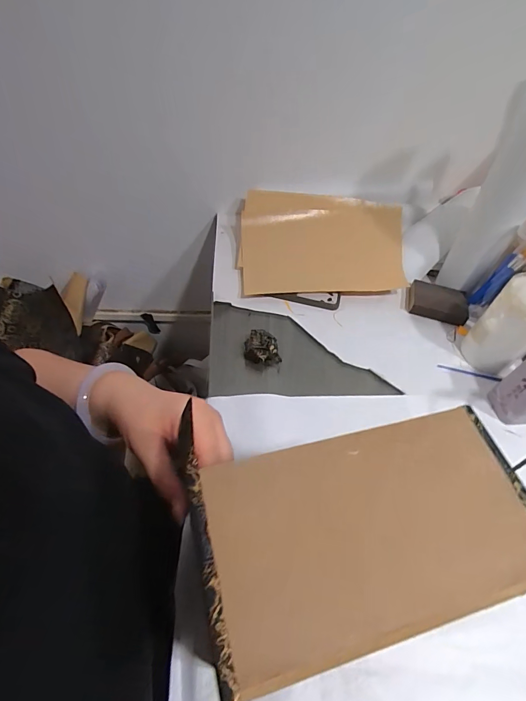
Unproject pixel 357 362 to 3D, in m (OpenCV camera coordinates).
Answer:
(0.152, 0.019, 0.609)

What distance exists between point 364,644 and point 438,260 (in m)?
0.69

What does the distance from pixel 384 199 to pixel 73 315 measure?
2.492 feet

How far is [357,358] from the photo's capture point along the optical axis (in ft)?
2.01

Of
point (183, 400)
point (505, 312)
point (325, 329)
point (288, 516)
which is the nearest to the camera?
point (288, 516)

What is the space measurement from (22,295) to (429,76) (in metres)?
0.99

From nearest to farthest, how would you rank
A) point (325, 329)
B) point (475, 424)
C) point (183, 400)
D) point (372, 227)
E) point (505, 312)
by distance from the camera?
point (475, 424), point (183, 400), point (505, 312), point (325, 329), point (372, 227)

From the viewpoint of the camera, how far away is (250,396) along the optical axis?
0.55m

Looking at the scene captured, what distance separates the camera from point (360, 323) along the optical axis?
668 mm

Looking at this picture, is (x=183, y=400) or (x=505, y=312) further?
(x=505, y=312)

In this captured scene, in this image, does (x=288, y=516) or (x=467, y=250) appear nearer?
(x=288, y=516)

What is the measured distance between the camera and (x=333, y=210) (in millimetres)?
747

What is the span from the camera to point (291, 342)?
2.060 feet

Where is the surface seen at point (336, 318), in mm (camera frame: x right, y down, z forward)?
(131, -56, 674)

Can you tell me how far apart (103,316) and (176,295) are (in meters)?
0.22

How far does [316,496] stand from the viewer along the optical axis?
8.91 inches

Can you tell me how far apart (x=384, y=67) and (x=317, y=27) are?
0.578ft

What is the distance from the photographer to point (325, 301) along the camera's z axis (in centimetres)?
68.2

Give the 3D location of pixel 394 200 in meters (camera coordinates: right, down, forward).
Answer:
(0.270, -0.308, 0.781)

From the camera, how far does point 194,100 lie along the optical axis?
21.26 inches

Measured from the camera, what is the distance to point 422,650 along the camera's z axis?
402mm

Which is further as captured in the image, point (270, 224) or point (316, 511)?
point (270, 224)

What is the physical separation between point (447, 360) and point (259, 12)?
0.53m
